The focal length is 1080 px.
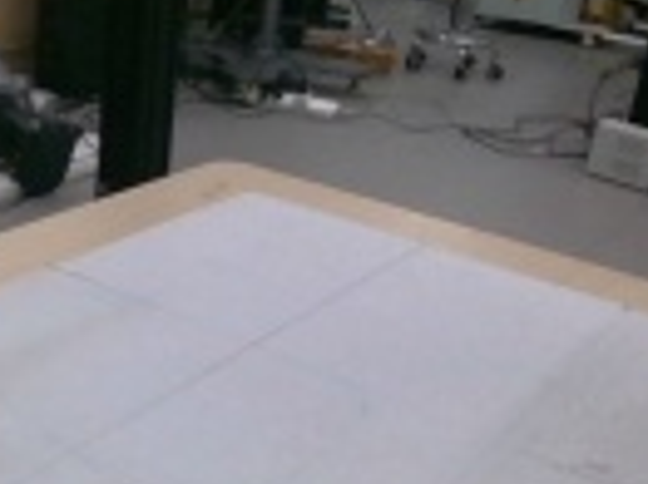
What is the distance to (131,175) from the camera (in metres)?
1.63

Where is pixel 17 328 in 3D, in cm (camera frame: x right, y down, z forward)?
(-14.8, 4.1, 50.3)

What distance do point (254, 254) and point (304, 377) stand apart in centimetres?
15.6

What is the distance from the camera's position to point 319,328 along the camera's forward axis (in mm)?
554

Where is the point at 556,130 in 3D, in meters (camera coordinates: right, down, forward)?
(0.744, -0.353, 3.705)

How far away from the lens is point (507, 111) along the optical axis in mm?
3864

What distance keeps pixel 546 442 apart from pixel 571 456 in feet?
0.04

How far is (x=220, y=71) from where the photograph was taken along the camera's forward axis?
366.9 centimetres

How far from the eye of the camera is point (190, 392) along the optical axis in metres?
0.47

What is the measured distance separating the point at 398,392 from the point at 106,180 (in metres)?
1.22

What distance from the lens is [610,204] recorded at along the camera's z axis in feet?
10.00

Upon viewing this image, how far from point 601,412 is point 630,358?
75mm

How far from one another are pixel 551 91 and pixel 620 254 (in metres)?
1.60

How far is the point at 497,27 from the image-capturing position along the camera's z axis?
5.15 metres

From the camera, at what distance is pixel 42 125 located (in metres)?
2.53

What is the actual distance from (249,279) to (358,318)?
0.07 m

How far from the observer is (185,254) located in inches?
24.66

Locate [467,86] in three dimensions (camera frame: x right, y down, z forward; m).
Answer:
(0.505, -0.557, 4.106)
